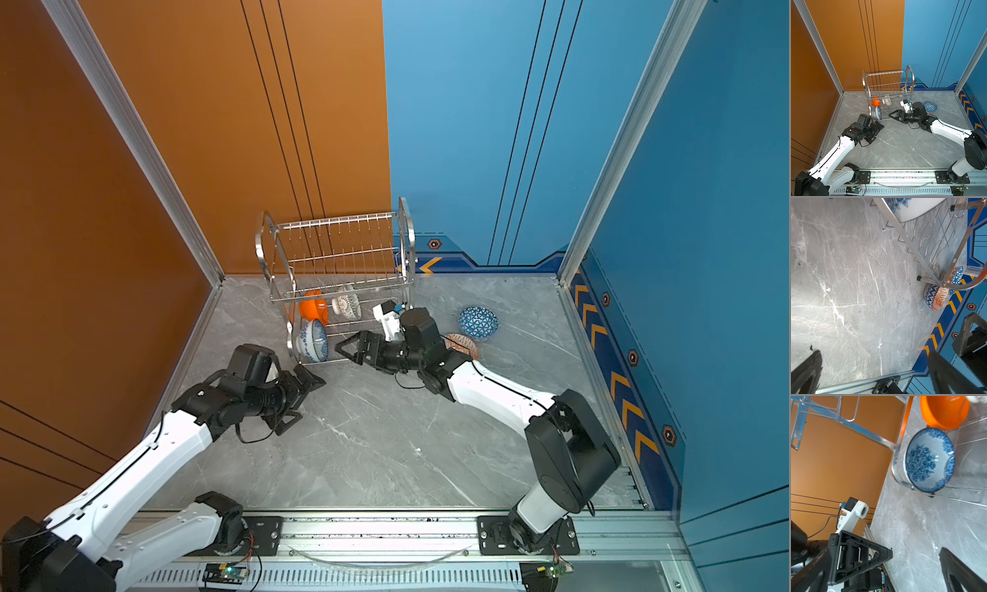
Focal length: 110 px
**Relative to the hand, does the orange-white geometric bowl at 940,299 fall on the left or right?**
right

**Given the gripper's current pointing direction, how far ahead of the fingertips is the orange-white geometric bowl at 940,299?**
32.2 cm

